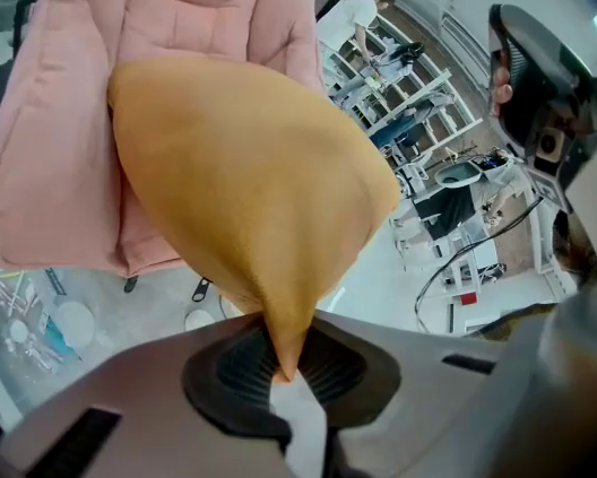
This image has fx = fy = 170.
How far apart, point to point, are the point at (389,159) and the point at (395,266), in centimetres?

245.7 centimetres.

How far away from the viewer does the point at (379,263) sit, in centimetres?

174.7 centimetres.

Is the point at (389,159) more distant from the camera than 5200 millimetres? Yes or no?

No.

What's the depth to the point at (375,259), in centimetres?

173.1 centimetres.

